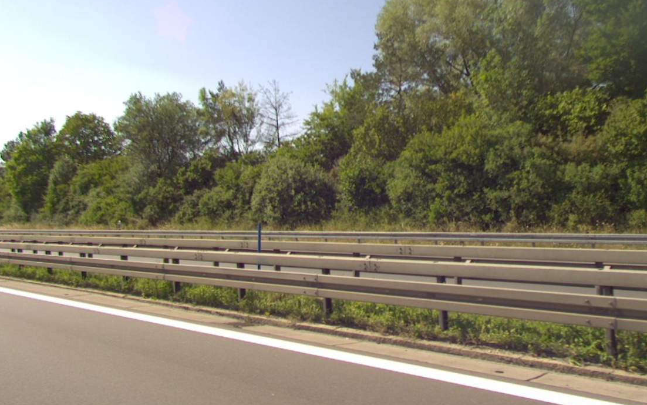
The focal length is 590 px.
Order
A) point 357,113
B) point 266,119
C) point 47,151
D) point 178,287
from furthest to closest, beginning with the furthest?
point 47,151, point 266,119, point 357,113, point 178,287

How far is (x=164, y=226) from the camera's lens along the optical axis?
46.7 metres

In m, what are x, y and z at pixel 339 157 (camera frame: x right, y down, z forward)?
(1.13, -2.95, 39.40)

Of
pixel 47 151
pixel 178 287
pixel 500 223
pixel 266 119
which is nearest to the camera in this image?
pixel 178 287

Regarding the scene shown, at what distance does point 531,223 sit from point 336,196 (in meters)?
12.6

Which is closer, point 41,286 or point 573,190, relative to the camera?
point 41,286

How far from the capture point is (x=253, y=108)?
47294 mm

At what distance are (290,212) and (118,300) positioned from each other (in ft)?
76.8

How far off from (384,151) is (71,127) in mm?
45892

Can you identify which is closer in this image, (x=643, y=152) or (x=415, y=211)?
(x=643, y=152)

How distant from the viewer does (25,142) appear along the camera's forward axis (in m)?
68.8

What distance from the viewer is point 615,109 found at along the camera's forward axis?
2536cm

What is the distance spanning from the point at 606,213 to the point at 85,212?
48.2m

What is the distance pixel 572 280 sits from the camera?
19.6 feet

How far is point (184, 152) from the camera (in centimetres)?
4938

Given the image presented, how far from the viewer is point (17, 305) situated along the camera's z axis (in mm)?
11613

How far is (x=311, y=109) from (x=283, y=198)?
7.14 meters

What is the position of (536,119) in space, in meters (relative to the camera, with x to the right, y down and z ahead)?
(10.45, -3.96, 28.32)

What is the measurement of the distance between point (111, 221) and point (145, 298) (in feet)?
141

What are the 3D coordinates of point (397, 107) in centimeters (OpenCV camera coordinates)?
(424, -527, 3348)

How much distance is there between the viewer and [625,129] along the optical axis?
23.2m

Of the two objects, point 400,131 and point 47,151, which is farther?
point 47,151

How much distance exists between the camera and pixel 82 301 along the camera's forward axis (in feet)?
39.3
